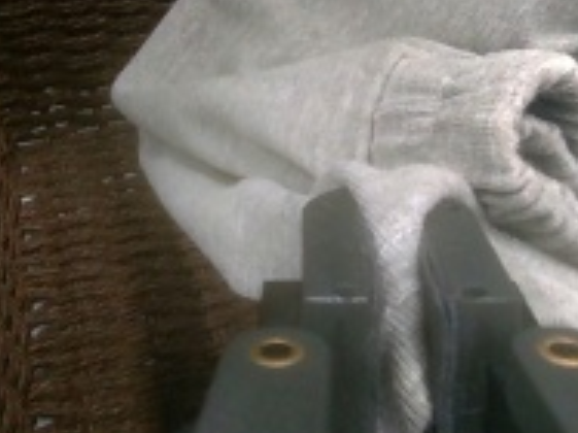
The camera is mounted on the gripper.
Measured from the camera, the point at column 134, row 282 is 31.5 cm away.
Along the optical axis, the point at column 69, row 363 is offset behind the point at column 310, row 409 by 22.5 cm.
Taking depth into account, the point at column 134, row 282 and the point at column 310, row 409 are 26.2 cm apart.
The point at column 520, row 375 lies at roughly 6.7 cm from the camera.
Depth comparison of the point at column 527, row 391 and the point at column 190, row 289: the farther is the point at column 190, row 289.
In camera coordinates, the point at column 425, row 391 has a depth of 8.2 cm.
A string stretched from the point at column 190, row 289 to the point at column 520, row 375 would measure 25.5 cm.
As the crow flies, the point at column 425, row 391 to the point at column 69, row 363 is 23.7 cm.
